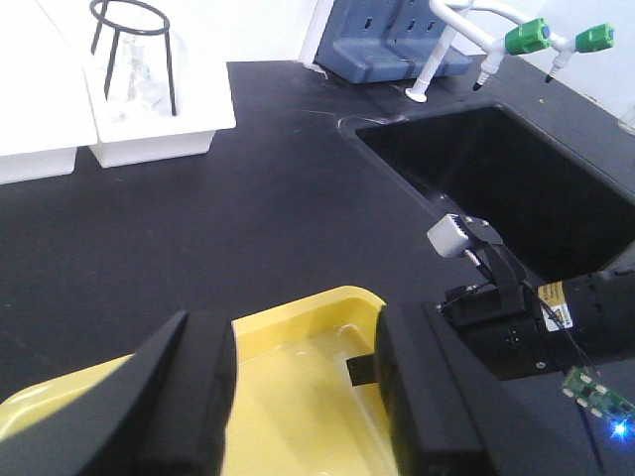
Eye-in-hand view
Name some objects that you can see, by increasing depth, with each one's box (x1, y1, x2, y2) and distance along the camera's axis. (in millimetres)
yellow plastic tray: [0, 287, 398, 476], 402 mm
white plastic bin: [40, 0, 235, 168], 592 mm
white lab faucet: [406, 0, 613, 102], 659 mm
black sink: [356, 105, 635, 281], 1052 mm

